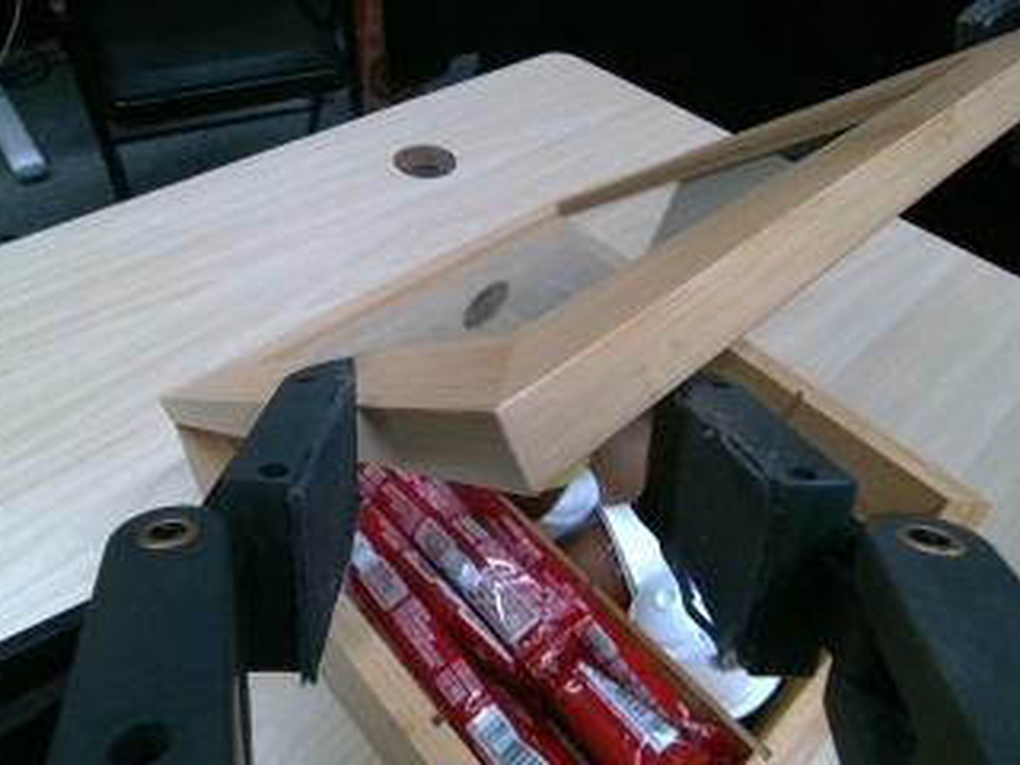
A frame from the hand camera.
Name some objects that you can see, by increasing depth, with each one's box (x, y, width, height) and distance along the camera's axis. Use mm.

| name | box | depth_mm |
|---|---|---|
| red snack packet | [542, 650, 169, 115] | 208 |
| red snack packet | [344, 532, 233, 233] | 213 |
| red snack packet | [357, 465, 223, 204] | 221 |
| white plastic object | [628, 567, 153, 153] | 235 |
| red snack packet | [357, 504, 182, 200] | 249 |
| white plastic object | [599, 504, 70, 92] | 262 |
| black chair | [61, 0, 293, 198] | 1054 |

